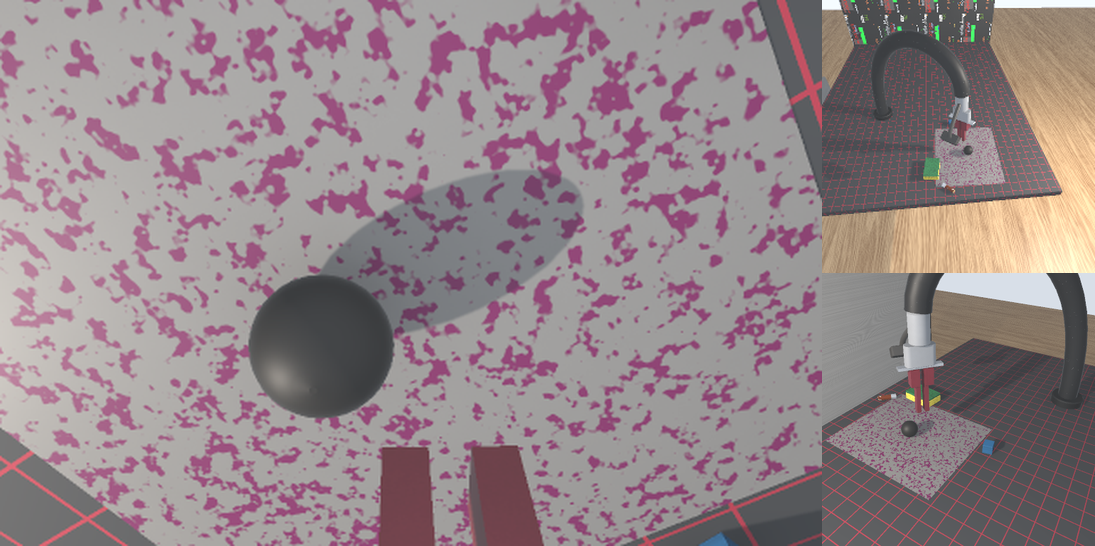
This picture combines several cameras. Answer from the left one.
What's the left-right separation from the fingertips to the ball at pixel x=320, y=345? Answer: left 3 cm
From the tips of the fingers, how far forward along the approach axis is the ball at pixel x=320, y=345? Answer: 3 cm
